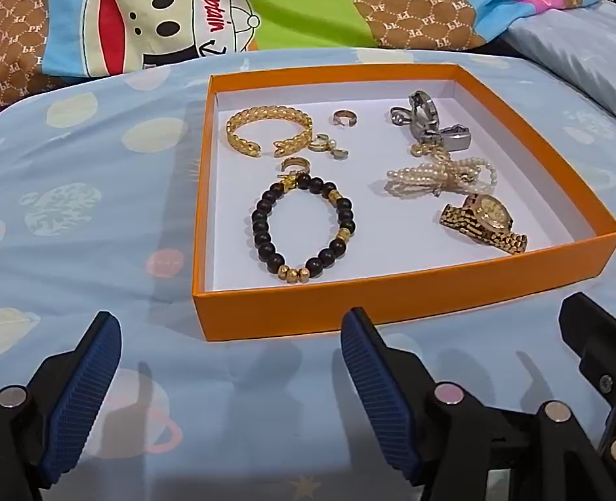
[request] Relative to the camera, is the spot at pixel (248, 35) nearer than the spot at pixel (420, 138)? True or false?
[reply] false
[request] The spot at pixel (189, 413) — depth? In inches, please. Leave out the unit.
[reply] 5.4
[request] What depth would a depth sensor at the camera report for the spot at pixel (359, 79)? In inches, please. Leave out the unit.
[reply] 11.6
[request] Distance between the spot at pixel (420, 138) and the spot at pixel (443, 399) please
In inches, please. Leave out the unit.
[reply] 8.3
[request] how far away is the spot at pixel (288, 496) from the spot at pixel (248, 35)
In inches, please. Leave out the unit.
[reply] 17.7
[request] the depth at the spot at pixel (268, 223)? In inches, please. Leave out the unit.
[reply] 7.9
